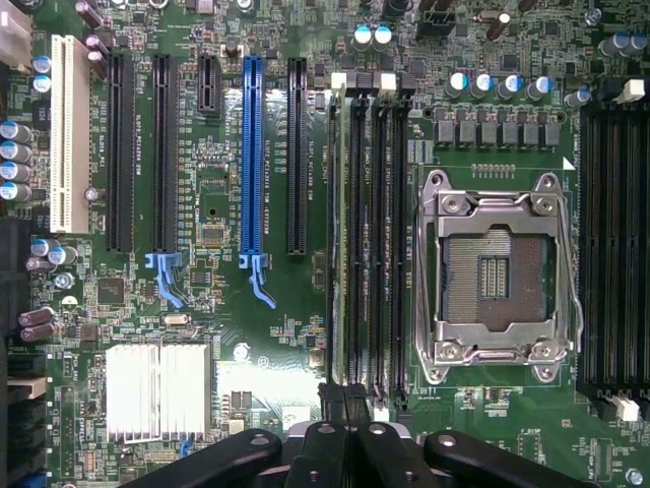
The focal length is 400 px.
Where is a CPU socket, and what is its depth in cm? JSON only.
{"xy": [493, 277], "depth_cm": 19.6}
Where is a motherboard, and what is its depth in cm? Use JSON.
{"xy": [269, 202], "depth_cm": 19.4}
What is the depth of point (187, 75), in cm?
19.2
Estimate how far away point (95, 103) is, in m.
0.189
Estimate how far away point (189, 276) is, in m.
0.192
